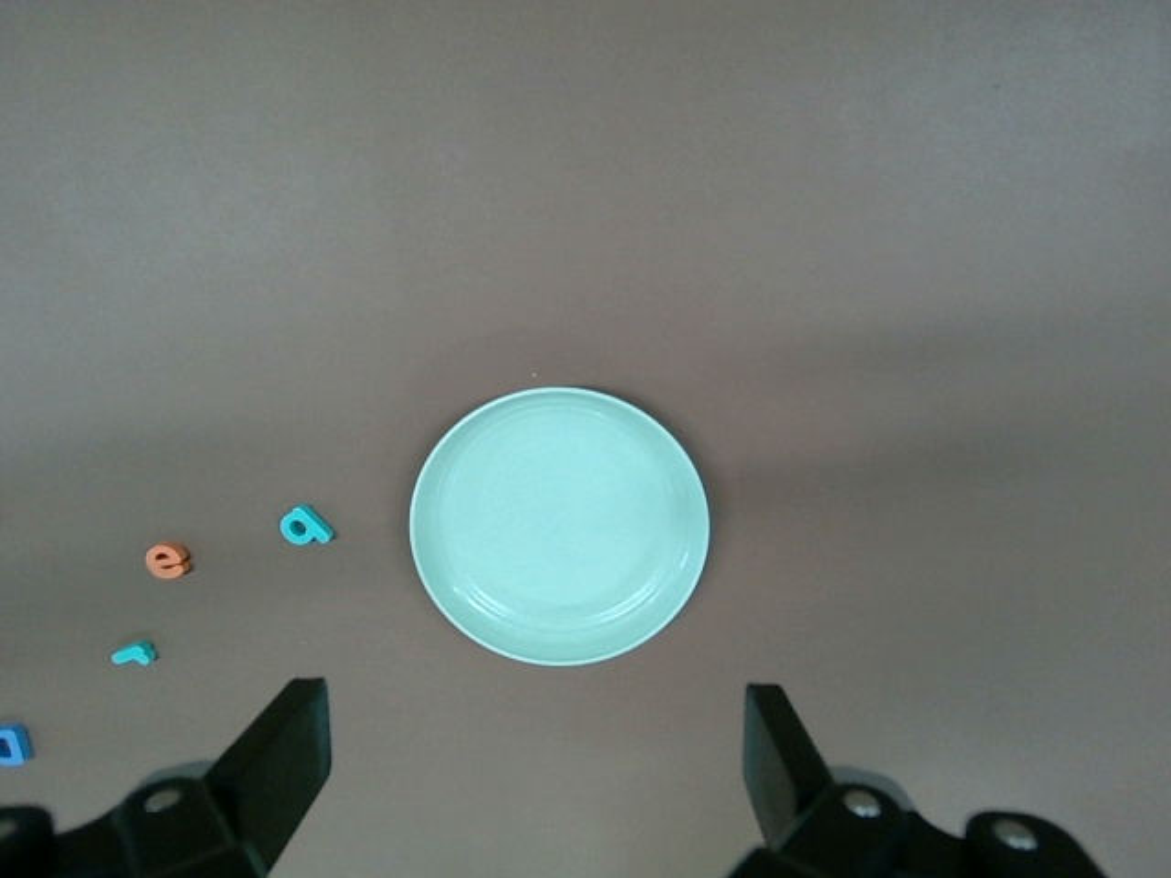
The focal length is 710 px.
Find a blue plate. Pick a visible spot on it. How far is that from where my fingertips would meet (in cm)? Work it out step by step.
Where the fingertips would meet: at (543, 699), depth: about 16.4 cm
Blue plate: at (558, 507), depth: about 48.7 cm
Forward = object depth - fingertip depth = 48.7 - 16.4 = 32.3 cm
Right of the fingertips: about -1.1 cm
Down from the fingertips: about -1.5 cm
Total distance = sqrt(forward^2 + right^2 + down^2) = sqrt(32.3^2 + (-1.1)^2 + (-1.5)^2) = 32.4 cm
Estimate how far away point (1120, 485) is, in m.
0.49
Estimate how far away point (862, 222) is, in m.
0.44
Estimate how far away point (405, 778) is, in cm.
55.0
